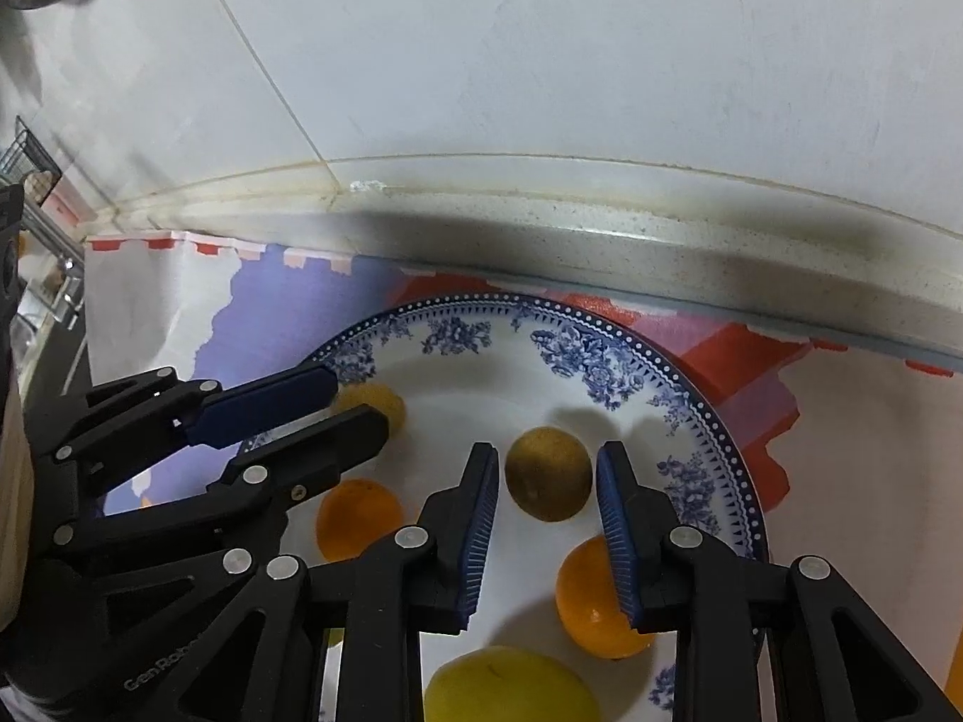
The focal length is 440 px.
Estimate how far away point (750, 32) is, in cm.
7.7
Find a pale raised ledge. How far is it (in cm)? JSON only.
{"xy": [612, 225], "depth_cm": 14.3}
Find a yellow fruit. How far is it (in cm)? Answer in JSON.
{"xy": [513, 708], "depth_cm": 7.6}
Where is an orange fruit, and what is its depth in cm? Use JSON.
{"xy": [594, 601], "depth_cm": 10.0}
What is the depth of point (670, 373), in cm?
14.5
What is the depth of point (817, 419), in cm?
13.2
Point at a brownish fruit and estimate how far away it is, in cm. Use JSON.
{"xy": [550, 473], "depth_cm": 10.8}
